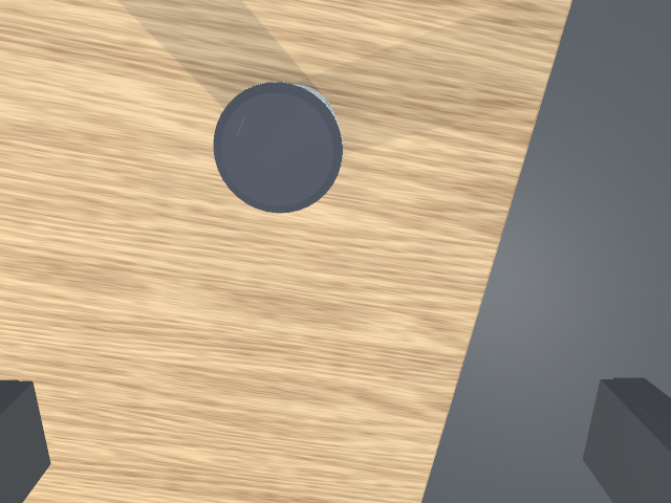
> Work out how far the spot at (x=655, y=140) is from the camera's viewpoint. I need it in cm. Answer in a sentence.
In this image, the depth of the spot at (x=655, y=140) is roughly 125.2 centimeters.
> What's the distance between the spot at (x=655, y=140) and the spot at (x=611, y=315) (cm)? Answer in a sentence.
Measured in 3D, the distance from the spot at (x=655, y=140) to the spot at (x=611, y=315) is 50.8 centimeters.
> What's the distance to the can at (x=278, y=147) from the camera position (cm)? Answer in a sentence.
From the look of it, the can at (x=278, y=147) is 19.2 centimeters from the camera.
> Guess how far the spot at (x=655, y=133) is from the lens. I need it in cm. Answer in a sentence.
Along the camera's viewing axis, the spot at (x=655, y=133) is 124.6 centimeters out.
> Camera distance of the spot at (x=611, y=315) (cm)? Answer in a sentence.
The camera is separated from the spot at (x=611, y=315) by 141.5 centimeters.
